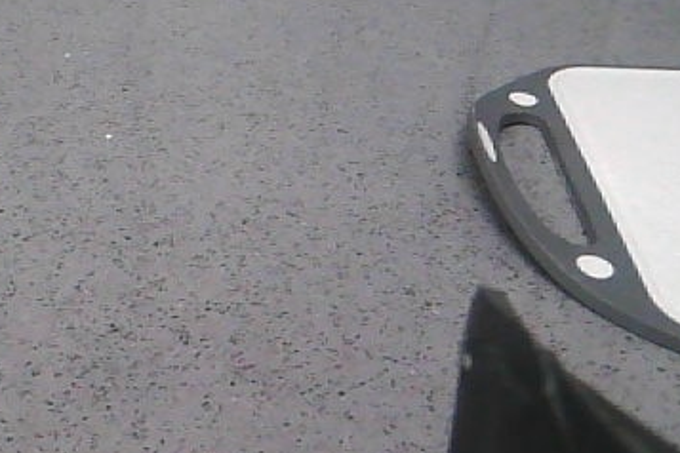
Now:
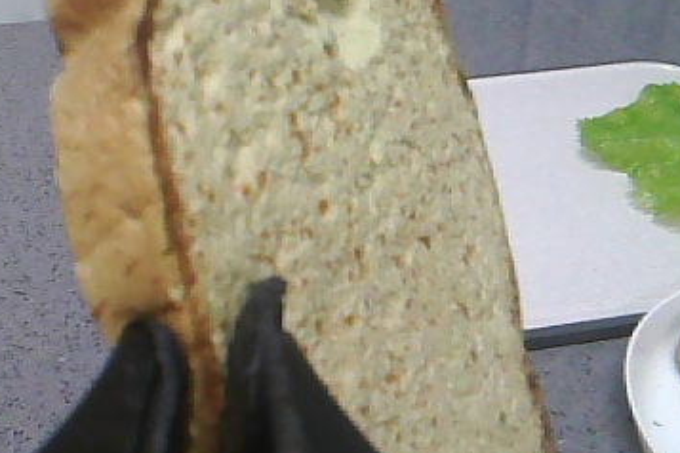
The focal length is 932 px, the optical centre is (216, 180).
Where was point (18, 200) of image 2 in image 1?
[293, 128]
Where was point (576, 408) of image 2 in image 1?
out of view
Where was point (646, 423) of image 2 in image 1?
out of view
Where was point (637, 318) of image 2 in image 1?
out of view
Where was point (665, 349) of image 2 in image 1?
out of view
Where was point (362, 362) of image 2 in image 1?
out of view
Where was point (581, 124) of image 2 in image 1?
out of view
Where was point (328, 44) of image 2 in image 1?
out of view
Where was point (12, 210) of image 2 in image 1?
[287, 136]
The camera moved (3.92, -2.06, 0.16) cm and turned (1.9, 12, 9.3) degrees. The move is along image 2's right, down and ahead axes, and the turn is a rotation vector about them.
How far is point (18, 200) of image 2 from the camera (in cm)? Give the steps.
Match in image 1: (293, 128)
Lens distortion: small
Corrected for the turn = (293, 128) rotated by (-1.9, -12, -9.3) degrees = (91, 163)
Parallax in x = 91 - 18 = 73 px
Pixels from centre = 91 - 216 = -125 px
Depth = (focal length × move right - pixels from centre × move ahead) / parallax = (932 × 3.92 - (-125) × 0.16) / 73 = (3653.44 - (-20)) / 73 = 3673.44 / 73 = 50.3 cm
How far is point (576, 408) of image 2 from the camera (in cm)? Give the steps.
Match in image 1: out of view, so can't triangulate
Depth ≈ 37.3 cm
